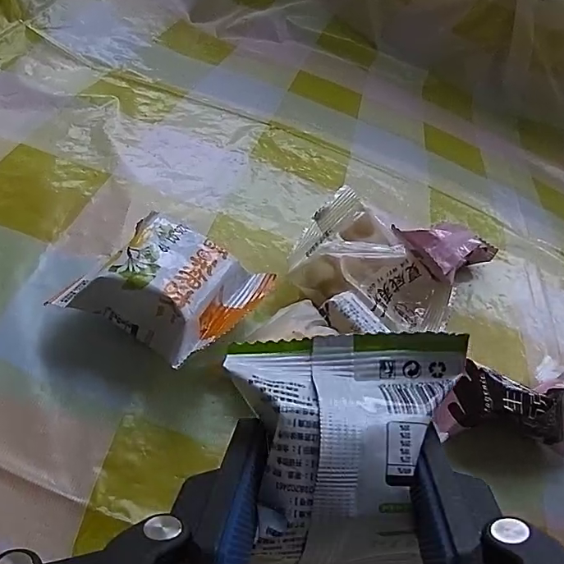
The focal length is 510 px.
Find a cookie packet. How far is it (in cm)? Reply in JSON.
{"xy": [170, 289], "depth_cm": 15.3}
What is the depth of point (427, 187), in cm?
32.7
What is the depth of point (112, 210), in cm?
20.6
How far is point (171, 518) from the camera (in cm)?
7.8
